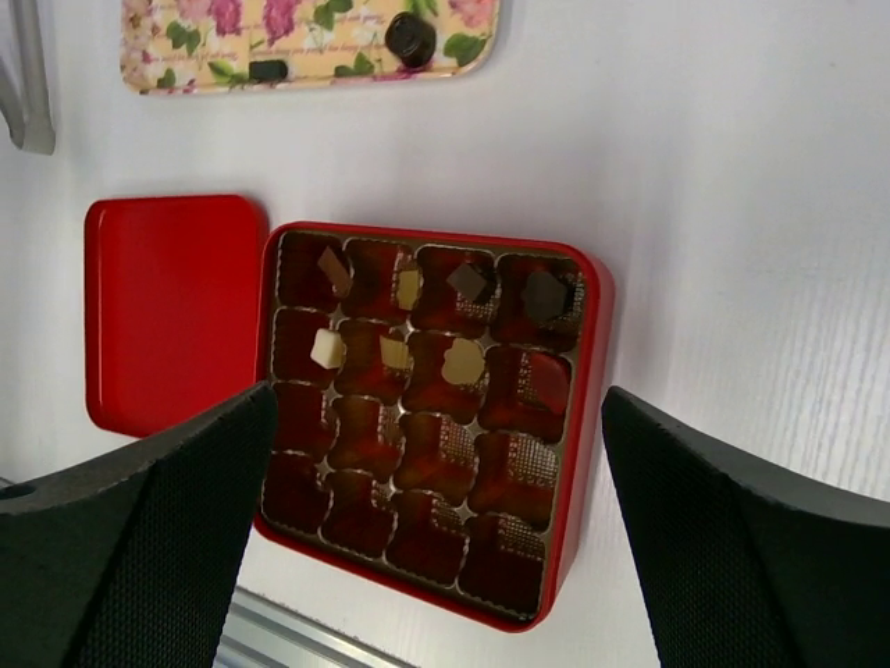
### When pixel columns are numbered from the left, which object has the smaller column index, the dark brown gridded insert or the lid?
the lid

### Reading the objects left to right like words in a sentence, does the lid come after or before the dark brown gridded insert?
before

